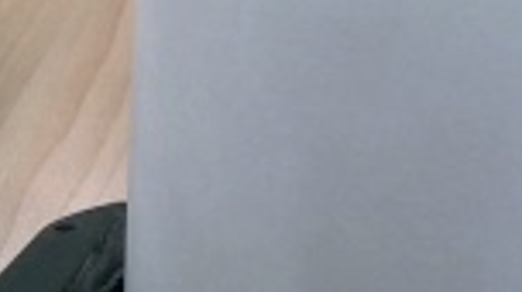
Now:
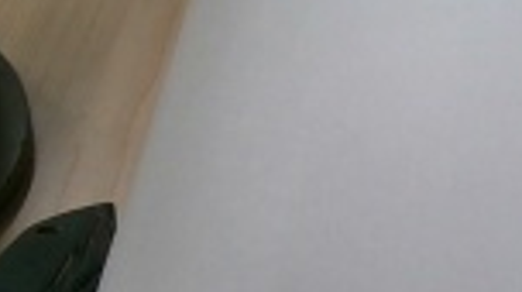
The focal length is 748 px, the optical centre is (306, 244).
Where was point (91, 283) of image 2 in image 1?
on the gripper
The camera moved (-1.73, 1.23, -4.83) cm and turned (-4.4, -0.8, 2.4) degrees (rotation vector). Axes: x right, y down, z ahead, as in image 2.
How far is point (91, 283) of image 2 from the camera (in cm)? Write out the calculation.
In image 1: it moves with the camera, so can't triangulate
Depth ~ 8.5 cm
